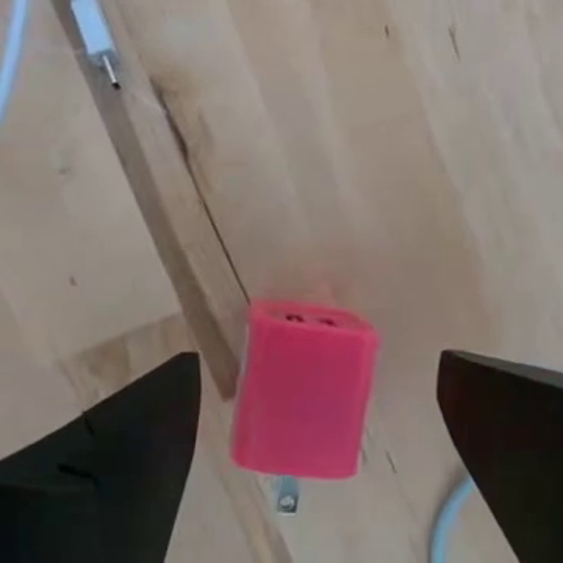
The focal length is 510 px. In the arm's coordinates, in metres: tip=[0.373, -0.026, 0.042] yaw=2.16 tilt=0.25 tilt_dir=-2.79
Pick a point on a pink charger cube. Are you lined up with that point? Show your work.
Pink charger cube: at (305, 388)
Where the gripper would land: (312, 357)
Offset right in the picture ≈ -0.001 m
Offset up in the picture ≈ -0.007 m
Picture right, in the arm's axes = (cos(yaw), sin(yaw)) = (cos(2.16), sin(2.16)) = (-0.556, 0.831)
Picture up, in the arm's axes = (-sin(yaw), cos(yaw)) = (-0.831, -0.556)
Move = offset right · picture right + offset up · picture up = -0.001 · (-0.556, 0.831) + (-0.007) · (-0.831, -0.556) = (0.006, 0.003) m
Goal = tip + move = (0.373, -0.026) + (0.006, 0.003) = (0.379, -0.023) m
Length of the move = √(0.006² + 0.003²) = 0.007 m
Lined up (within 0.02 m)? 0.007 < 0.02, so yes
